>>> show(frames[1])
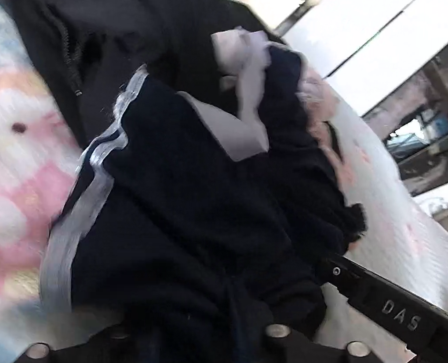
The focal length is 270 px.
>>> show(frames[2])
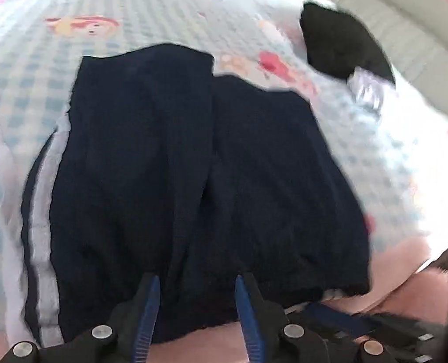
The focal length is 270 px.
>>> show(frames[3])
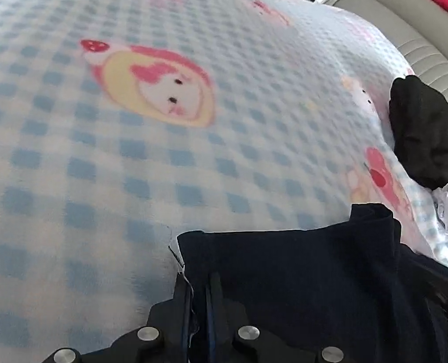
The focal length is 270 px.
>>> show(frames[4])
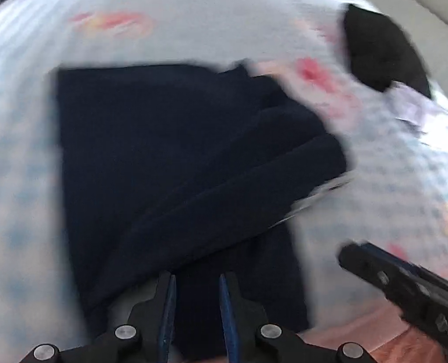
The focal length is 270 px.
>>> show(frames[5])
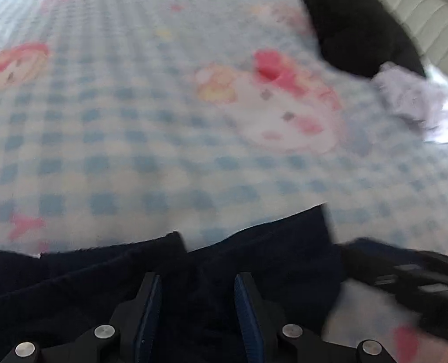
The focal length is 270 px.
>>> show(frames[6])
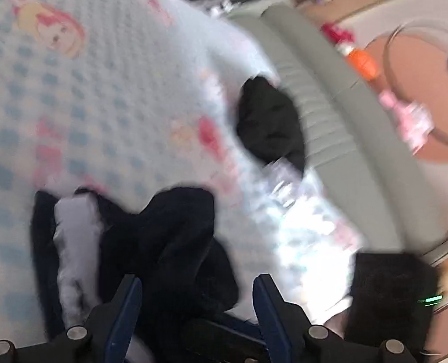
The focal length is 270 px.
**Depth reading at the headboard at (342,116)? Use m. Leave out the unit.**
1.048

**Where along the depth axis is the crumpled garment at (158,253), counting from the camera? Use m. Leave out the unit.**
0.148

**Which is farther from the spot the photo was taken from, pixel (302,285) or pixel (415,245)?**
pixel (415,245)

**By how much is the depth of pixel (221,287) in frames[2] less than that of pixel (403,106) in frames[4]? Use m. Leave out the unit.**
0.260

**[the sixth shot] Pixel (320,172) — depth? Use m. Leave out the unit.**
0.947

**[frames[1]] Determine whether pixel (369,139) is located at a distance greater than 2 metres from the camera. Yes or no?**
No.

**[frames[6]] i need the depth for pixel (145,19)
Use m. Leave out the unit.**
0.560

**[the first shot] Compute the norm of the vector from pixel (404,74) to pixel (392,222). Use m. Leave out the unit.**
1.480

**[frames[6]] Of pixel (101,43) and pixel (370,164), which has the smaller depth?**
pixel (101,43)

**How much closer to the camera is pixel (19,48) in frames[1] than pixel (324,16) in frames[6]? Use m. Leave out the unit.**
1.187

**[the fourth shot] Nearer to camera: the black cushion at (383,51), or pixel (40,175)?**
pixel (40,175)

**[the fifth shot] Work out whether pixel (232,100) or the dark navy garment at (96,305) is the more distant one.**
pixel (232,100)

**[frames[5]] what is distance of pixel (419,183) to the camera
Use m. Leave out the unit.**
0.257

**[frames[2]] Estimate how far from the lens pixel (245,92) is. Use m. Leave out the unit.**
0.277

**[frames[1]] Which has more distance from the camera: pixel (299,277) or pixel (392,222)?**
pixel (392,222)

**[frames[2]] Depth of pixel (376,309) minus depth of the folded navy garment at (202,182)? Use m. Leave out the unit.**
0.040

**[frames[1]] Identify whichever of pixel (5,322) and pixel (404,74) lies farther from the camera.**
pixel (404,74)

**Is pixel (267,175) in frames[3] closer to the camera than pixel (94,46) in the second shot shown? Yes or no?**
Yes.

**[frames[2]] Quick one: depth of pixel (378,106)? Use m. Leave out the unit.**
0.412

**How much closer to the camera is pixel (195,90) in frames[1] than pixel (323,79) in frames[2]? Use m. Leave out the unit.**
0.321

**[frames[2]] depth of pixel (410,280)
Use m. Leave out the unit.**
0.234

